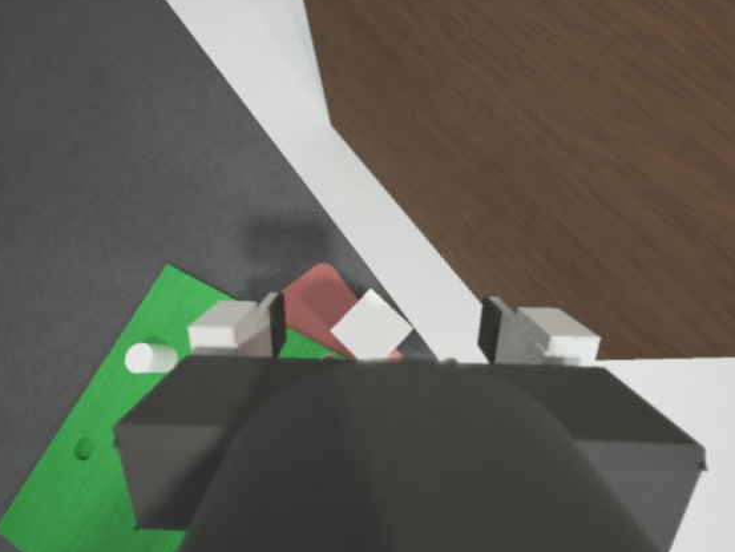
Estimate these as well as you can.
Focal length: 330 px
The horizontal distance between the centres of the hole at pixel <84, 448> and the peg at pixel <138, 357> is 8 centimetres.
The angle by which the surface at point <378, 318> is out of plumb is 90°.
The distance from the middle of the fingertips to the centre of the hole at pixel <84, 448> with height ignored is 24 centimetres.
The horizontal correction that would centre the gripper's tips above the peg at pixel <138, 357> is 17 centimetres.
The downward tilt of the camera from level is 74°.
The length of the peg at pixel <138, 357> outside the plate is 3 centimetres.
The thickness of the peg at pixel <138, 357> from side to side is 2 centimetres.
